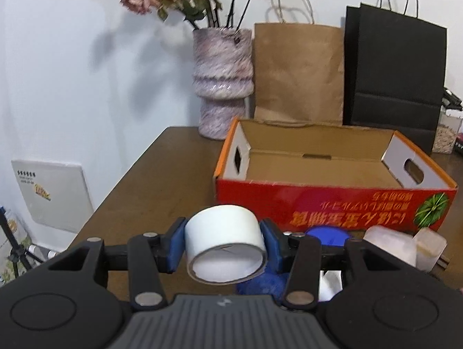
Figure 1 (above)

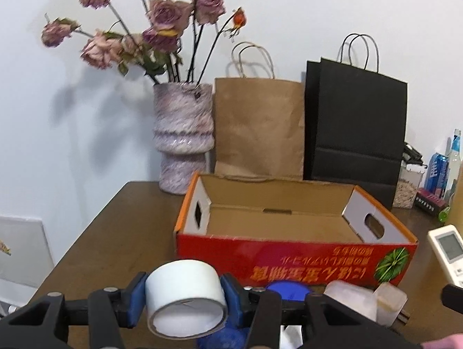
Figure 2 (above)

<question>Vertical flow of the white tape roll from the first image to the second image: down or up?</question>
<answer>down</answer>
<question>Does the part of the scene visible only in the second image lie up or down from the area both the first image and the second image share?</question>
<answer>up</answer>
